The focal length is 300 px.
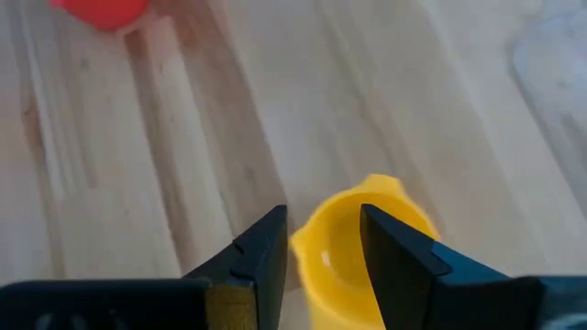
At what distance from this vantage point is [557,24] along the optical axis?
190 millimetres

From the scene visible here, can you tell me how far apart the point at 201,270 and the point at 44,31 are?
1.030ft

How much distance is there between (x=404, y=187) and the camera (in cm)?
19.1

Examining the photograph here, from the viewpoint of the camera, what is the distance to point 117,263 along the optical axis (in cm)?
21.5

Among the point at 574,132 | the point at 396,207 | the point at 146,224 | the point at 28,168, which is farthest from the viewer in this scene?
the point at 28,168

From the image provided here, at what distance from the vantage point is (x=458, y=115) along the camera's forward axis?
0.631ft

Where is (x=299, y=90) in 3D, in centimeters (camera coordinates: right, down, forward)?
(0.0, -5.4, 21.2)

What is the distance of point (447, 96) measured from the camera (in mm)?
195

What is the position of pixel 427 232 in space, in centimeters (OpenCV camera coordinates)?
(6.5, 3.4, 15.0)

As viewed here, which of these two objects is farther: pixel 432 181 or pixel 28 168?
pixel 28 168

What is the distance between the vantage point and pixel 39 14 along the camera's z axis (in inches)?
10.23

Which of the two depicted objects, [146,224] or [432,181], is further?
[146,224]

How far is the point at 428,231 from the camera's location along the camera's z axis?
0.492ft

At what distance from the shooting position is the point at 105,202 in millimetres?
224

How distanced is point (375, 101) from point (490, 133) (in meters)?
0.075

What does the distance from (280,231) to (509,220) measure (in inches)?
6.48

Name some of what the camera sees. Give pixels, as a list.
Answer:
- yellow cup (357, 247)
